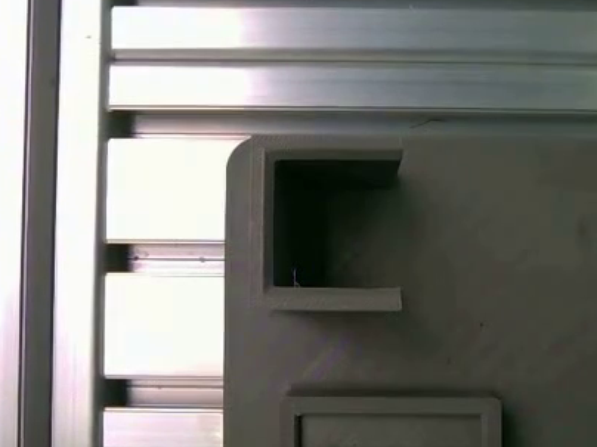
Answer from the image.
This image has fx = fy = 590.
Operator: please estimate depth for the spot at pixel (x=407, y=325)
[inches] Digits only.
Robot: 6.3
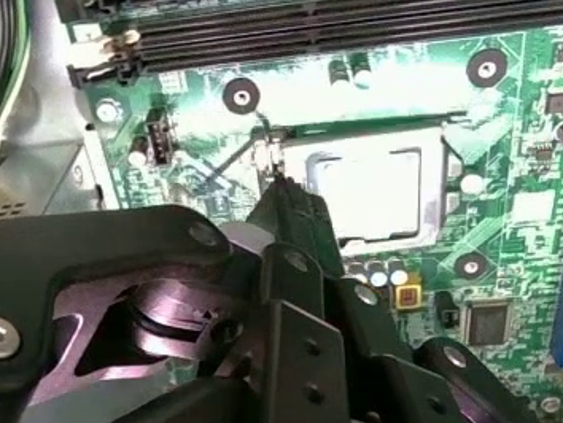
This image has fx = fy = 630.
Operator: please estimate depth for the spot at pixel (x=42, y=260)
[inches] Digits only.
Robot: 3.4
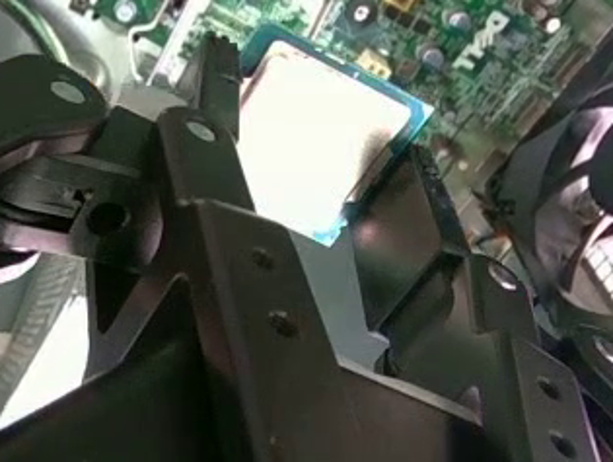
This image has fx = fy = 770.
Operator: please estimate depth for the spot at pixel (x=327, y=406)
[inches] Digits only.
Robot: 2.9
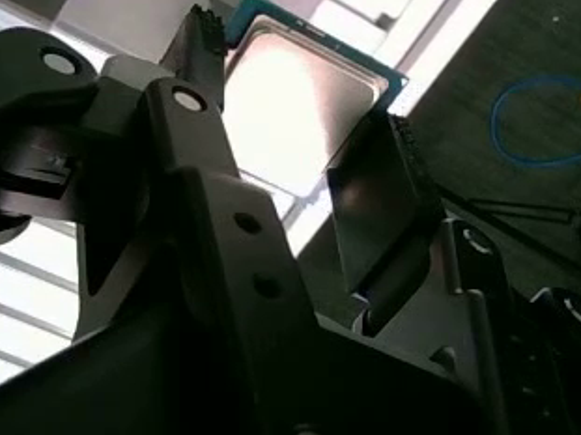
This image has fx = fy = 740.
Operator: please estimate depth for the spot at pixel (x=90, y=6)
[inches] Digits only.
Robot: 13.6
